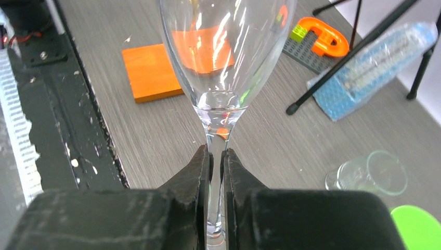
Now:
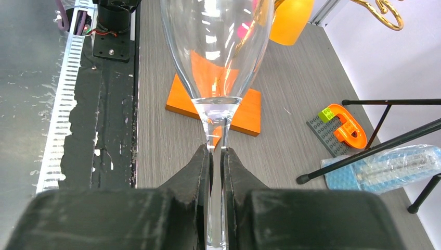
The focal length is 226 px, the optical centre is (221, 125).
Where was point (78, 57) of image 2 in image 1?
[10, 75]
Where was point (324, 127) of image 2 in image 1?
[300, 47]
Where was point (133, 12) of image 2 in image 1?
[48, 1]
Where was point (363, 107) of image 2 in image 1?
[337, 9]
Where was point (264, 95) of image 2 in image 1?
hidden
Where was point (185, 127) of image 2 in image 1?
[154, 104]
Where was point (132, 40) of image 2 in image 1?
[62, 33]
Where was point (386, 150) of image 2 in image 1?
[366, 48]
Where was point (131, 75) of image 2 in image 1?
[77, 72]
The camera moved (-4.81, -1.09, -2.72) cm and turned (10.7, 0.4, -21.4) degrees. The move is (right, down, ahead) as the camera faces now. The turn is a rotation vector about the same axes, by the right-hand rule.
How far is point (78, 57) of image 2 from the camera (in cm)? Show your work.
In image 1: (10, 75)
Lens distortion: small
With the camera's turn undone = (10, 75) rotated by (-10.7, -0.4, 21.4) degrees = (42, 47)
Disparity in x = 42 − 78 = -36 px
Pixels from centre = 42 − 221 = -179 px
Depth = (focal length × move right − pixels from centre × move ahead) ÷ disparity = (226 × (-4.81) − (-179) × (-2.72)) ÷ (-36) = (-1087.06 − 486.88) ÷ (-36) = -1573.94 ÷ (-36) = 43.7 cm
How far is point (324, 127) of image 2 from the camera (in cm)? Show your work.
In image 1: (300, 47)
Lens distortion: small
With the camera's turn undone = (300, 47) rotated by (-10.7, -0.4, 21.4) degrees = (310, 123)
Disparity in x = 310 − 324 = -14 px
Pixels from centre = 310 − 221 = 89 px
Depth = (focal length × move right − pixels from centre × move ahead) ÷ disparity = (226 × (-4.81) − 89 × (-2.72)) ÷ (-14) = (-1087.06 − (-242.08)) ÷ (-14) = -844.98 ÷ (-14) = 60.4 cm
